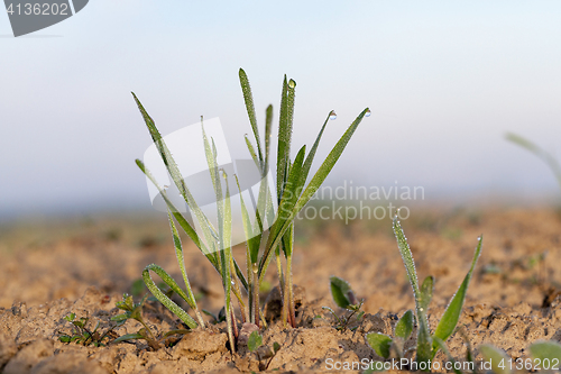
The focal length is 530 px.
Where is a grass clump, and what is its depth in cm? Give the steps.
Pixel: (253, 226)
Edge pixels: (194, 327), (295, 82)
Apparent size = sqrt((295 - 194)**2 + (327 - 82)**2) = 265 px
Real size ~ 10.3 cm
Depth = focal length * real size / apparent size = 530 * 10.3 / 265 = 20.6 cm
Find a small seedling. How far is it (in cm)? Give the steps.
Pixel: (424, 300)
Edge pixels: (396, 215), (429, 370)
Apparent size = sqrt((429 - 396)**2 + (370 - 215)**2) = 158 px
Real size ~ 5.4 cm
Depth = focal length * real size / apparent size = 530 * 5.4 / 158 = 18.1 cm
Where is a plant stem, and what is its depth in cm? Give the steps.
Pixel: (282, 285)
Edge pixels: (277, 248), (285, 326)
Apparent size = sqrt((285 - 277)**2 + (326 - 248)**2) = 78 px
Real size ~ 3.2 cm
Depth = focal length * real size / apparent size = 530 * 3.2 / 78 = 21.7 cm
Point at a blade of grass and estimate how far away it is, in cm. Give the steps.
Pixel: (283, 140)
Edge pixels: (279, 201), (285, 75)
Apparent size = sqrt((285 - 279)**2 + (201 - 75)**2) = 126 px
Real size ~ 4.8 cm
Depth = focal length * real size / apparent size = 530 * 4.8 / 126 = 20.2 cm
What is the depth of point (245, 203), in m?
0.210
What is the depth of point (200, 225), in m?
0.207
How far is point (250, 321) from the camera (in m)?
0.213
